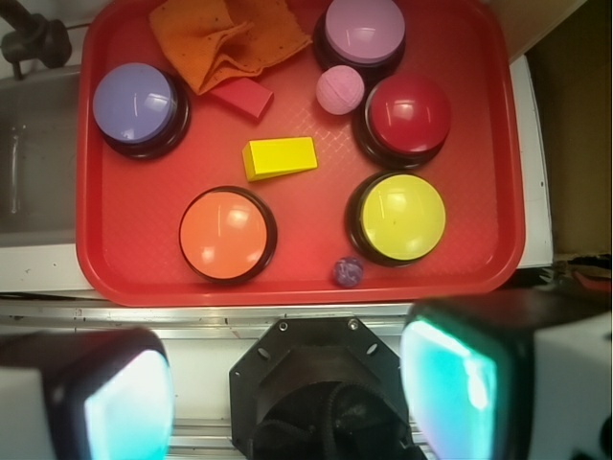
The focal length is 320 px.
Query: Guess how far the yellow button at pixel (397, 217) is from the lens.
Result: About 261 millimetres
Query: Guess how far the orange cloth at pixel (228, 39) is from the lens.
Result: About 267 millimetres
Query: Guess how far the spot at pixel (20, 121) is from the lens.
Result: About 301 millimetres
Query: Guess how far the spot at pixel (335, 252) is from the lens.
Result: About 292 millimetres
